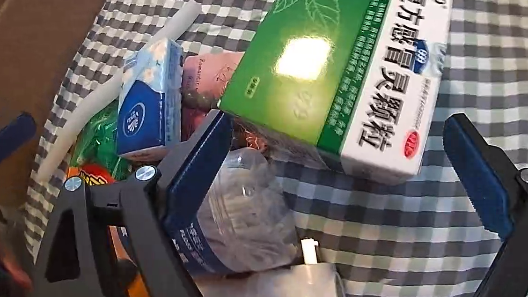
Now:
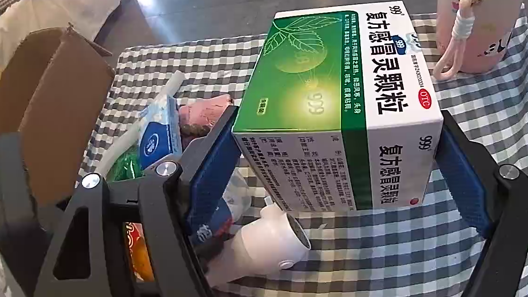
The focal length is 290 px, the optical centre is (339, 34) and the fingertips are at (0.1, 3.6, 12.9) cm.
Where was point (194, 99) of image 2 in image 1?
[210, 47]
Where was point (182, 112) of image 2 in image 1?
[190, 65]
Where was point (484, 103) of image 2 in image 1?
out of view
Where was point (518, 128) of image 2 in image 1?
out of view
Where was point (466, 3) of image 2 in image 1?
out of view
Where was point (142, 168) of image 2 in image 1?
[118, 151]
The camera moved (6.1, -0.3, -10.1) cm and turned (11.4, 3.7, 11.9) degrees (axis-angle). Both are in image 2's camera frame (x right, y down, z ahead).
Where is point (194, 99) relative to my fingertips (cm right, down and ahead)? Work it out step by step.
In image 1: (210, 47)
Lens distortion: too large to triangulate
Estimated depth ≈ 28.6 cm
Right of the camera ≈ -16.0 cm
Down from the camera ≈ 7.1 cm
From the fingertips = (right, down, depth) - fingertips = (-16.0, 7.1, 28.6) - (0.1, 3.6, 12.9) = (-16.1, 3.5, 15.7) cm
Between the fingers? no
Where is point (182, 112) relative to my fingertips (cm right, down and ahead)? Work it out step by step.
In image 1: (190, 65)
Lens distortion: too large to triangulate
Estimated depth ≈ 26.7 cm
Right of the camera ≈ -16.6 cm
Down from the camera ≈ 8.2 cm
From the fingertips = (right, down, depth) - fingertips = (-16.6, 8.2, 26.7) - (0.1, 3.6, 12.9) = (-16.7, 4.6, 13.8) cm
Between the fingers? no
